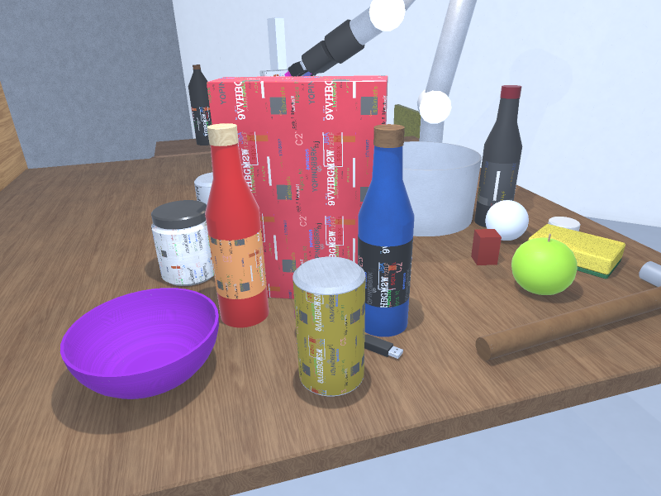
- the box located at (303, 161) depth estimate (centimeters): 51.5
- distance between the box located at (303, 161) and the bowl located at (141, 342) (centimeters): 27.1
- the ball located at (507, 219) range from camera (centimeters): 70.7
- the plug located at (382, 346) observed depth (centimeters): 49.0
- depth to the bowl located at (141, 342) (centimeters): 50.6
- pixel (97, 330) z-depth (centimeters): 48.2
